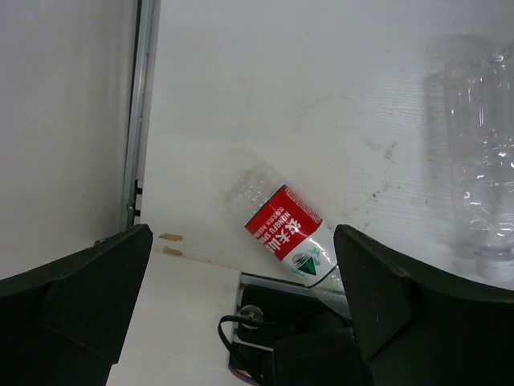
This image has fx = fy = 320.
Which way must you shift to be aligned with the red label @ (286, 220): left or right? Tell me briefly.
With respect to the fingers, the red label @ (286, 220) is located on the right.
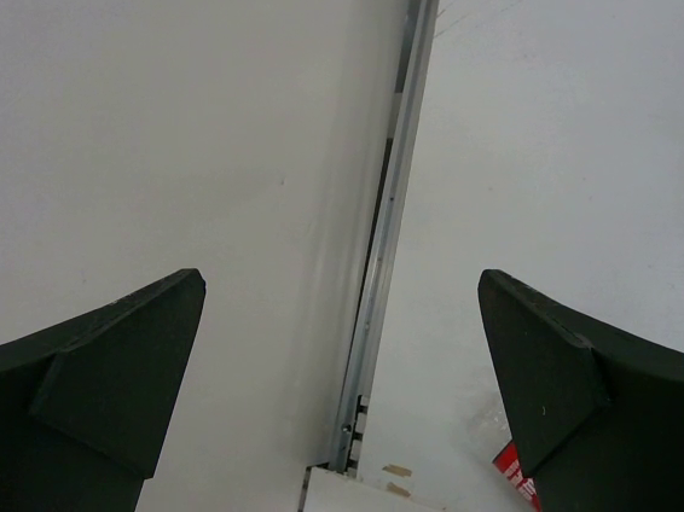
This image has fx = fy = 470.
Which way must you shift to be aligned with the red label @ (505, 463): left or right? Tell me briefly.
With respect to the fingers, the red label @ (505, 463) is located on the right.
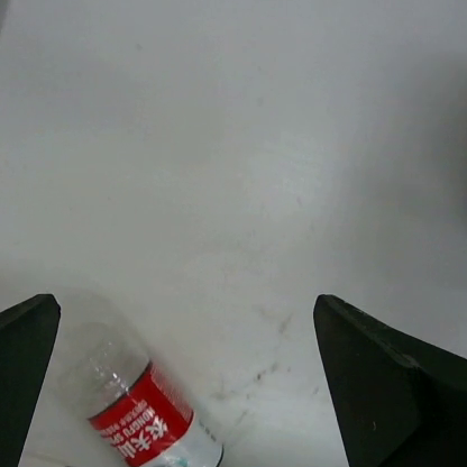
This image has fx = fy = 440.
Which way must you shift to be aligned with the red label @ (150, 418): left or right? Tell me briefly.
With respect to the fingers, the red label @ (150, 418) is located on the left.
